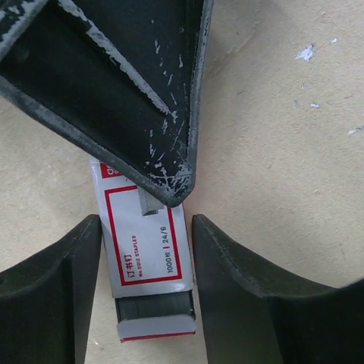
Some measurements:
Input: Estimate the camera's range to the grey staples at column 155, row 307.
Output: 5.6 inches
